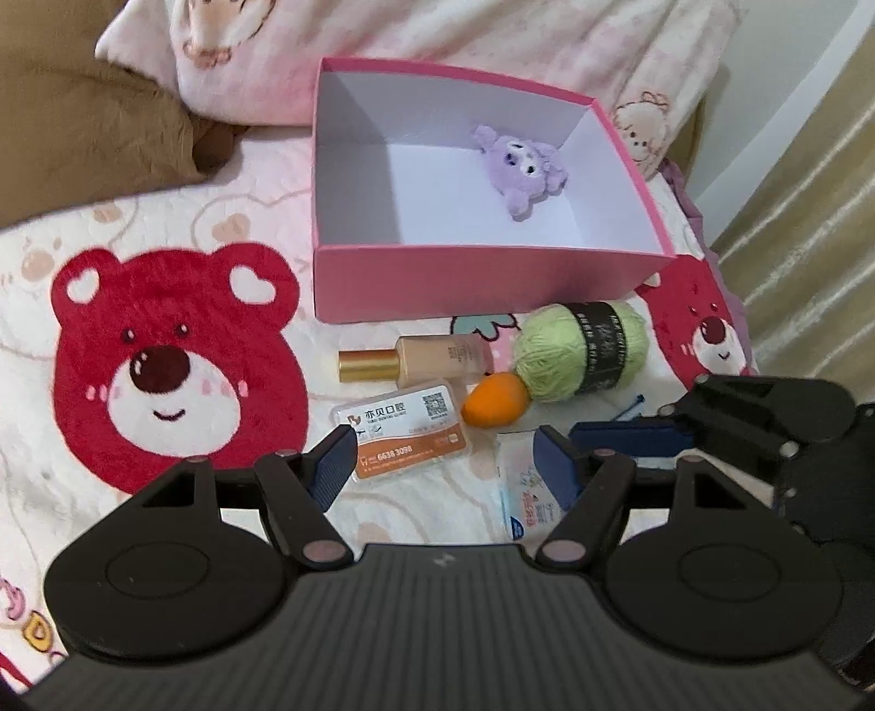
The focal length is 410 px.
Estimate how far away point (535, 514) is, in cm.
27.6
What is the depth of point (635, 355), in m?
0.31
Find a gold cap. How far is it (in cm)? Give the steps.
Position in the image: (356, 366)
Opposite edges: (338, 366), (400, 364)
Apparent size = √((400 - 338)² + (366 - 364)²) = 62 px
Real size ≈ 4.5 cm
Depth = focal length × real size / apparent size = 410 × 4.5 / 62 = 29.8 cm
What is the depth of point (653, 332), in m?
0.40
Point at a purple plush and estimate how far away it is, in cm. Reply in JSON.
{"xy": [524, 169], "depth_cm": 38.3}
